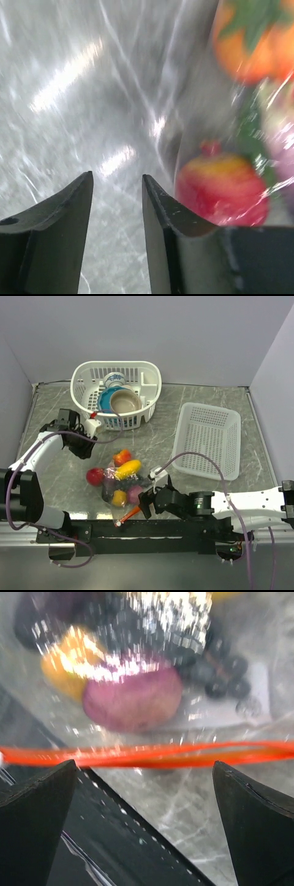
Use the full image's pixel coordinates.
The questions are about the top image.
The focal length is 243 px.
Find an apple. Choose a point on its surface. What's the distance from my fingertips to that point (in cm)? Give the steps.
Where the fingertips would meet: pixel (117, 178), depth ≈ 14.9 cm
Apple: pixel (220, 188), depth ≈ 17.1 cm
Ahead = object depth - fingertip depth = 17.1 - 14.9 = 2.2 cm
Right of the fingertips ≈ 7.2 cm
Down from the fingertips ≈ 0.9 cm
Total distance = √(ahead² + right² + down²) = √(2.2² + 7.2² + 0.9²) = 7.6 cm
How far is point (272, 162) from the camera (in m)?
0.16
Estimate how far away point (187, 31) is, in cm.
19.1
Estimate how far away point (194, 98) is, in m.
0.21
